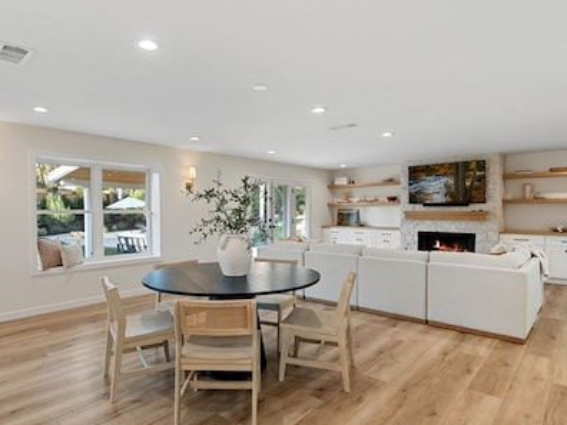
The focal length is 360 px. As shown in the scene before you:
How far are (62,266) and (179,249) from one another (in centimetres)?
190

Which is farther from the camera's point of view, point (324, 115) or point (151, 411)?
point (324, 115)

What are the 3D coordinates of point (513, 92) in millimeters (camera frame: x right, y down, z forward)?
(2110, -1114, 3553)

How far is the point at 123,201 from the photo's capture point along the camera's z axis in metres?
5.57

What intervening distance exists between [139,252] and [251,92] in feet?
12.1

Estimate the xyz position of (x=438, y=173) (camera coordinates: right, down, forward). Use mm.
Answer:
(3163, -794, 7772)

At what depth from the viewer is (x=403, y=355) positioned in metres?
3.42

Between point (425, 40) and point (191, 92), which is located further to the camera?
point (191, 92)

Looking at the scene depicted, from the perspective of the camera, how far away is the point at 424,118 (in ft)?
14.6

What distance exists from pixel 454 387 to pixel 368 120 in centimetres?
297

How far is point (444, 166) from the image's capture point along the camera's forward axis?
25.3 ft

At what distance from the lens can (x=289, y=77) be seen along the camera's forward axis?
300 centimetres

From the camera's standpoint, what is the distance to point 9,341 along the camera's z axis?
3.48 metres

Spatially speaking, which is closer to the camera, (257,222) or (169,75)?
(169,75)

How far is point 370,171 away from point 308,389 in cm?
748

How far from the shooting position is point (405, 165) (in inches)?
325

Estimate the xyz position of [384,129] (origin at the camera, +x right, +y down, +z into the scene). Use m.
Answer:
(1.33, -1.12, 5.02)

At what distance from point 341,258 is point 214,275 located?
89.7 inches

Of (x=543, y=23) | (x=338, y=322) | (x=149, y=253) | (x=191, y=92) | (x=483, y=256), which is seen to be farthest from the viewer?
(x=149, y=253)

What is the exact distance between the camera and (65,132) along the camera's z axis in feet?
15.4

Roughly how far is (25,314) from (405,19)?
5.04 metres

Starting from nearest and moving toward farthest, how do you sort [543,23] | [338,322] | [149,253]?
1. [543,23]
2. [338,322]
3. [149,253]

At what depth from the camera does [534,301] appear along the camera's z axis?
422 cm
